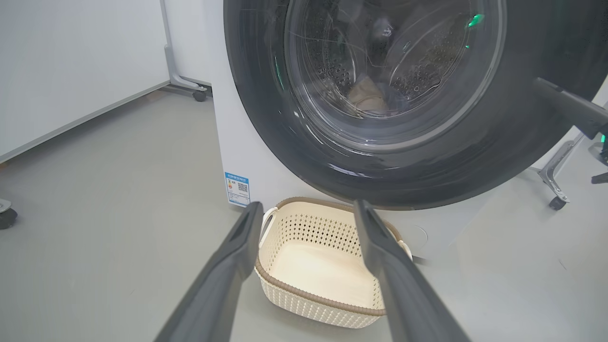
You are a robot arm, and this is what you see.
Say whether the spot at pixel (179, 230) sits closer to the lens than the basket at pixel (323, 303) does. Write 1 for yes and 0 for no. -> 0
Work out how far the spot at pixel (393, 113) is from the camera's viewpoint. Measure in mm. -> Approximately 399 millimeters
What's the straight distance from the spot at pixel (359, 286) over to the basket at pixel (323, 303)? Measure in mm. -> Approximately 167 millimeters
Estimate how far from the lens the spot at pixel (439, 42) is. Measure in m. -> Approximately 0.330 meters
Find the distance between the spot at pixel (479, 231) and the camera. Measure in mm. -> Approximately 826 millimeters
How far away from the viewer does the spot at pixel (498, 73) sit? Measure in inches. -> Approximately 11.6 inches
